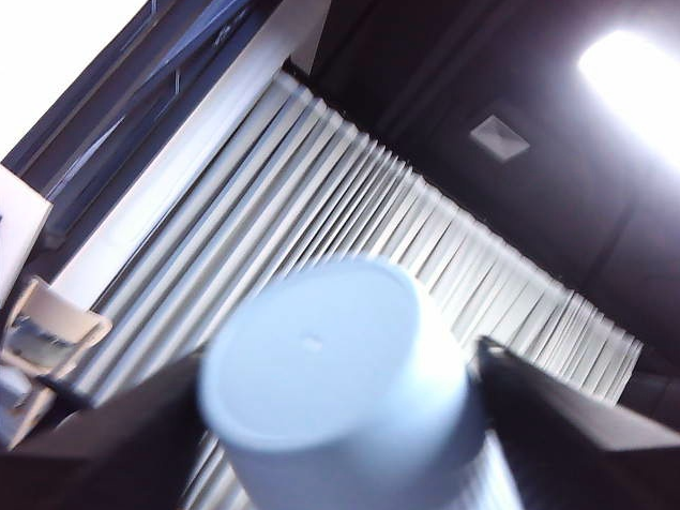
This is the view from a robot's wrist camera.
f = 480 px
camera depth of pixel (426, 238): 2.99 meters
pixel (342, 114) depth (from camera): 2.89 meters
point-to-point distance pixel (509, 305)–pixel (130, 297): 2.24 meters
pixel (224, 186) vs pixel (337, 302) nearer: pixel (337, 302)
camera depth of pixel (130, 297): 2.62 meters
